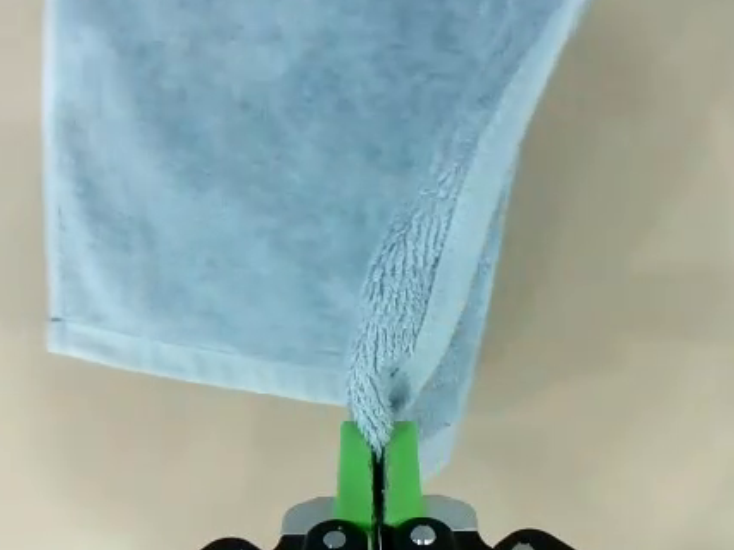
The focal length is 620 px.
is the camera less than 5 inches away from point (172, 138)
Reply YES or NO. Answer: NO
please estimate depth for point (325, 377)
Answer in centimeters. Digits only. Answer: 27.2
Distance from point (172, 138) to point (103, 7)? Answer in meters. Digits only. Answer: 0.067
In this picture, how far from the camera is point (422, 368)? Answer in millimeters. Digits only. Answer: 150
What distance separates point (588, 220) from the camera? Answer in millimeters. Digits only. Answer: 240
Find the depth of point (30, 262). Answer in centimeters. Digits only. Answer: 27.3
